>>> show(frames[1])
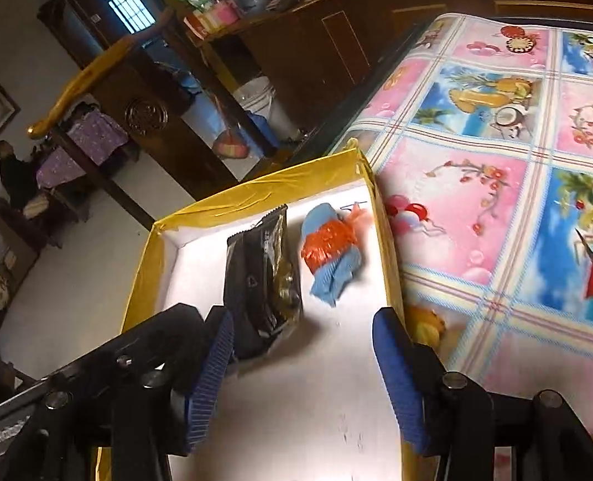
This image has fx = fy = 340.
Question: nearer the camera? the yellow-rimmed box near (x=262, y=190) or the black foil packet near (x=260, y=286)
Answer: The black foil packet

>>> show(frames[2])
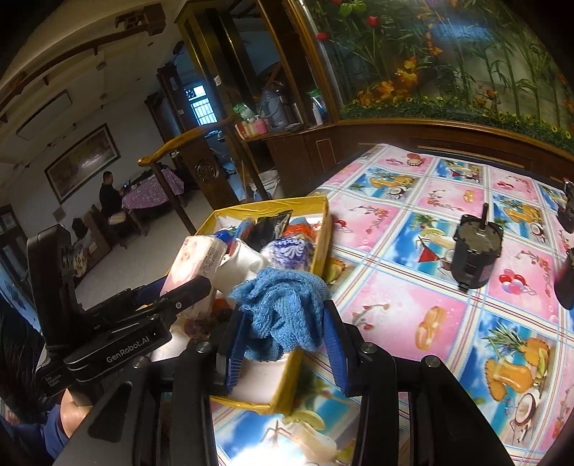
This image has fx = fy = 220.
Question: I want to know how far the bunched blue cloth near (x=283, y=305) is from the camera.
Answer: About 10.6 cm

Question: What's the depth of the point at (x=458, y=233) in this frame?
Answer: About 18.3 cm

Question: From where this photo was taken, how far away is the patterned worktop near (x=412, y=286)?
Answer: About 22.3 cm

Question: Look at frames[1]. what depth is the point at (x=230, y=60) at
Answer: About 185.2 cm

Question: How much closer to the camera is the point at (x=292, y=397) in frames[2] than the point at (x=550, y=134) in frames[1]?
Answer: 6.8 cm

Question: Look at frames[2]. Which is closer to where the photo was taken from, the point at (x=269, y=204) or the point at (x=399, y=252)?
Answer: The point at (x=399, y=252)

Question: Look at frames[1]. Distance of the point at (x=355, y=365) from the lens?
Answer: About 20.8 cm

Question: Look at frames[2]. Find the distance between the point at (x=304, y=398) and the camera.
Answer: About 16.9 cm

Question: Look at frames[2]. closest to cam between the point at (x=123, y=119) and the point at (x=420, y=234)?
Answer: The point at (x=420, y=234)

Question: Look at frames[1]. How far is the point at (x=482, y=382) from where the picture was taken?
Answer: About 16.8 cm

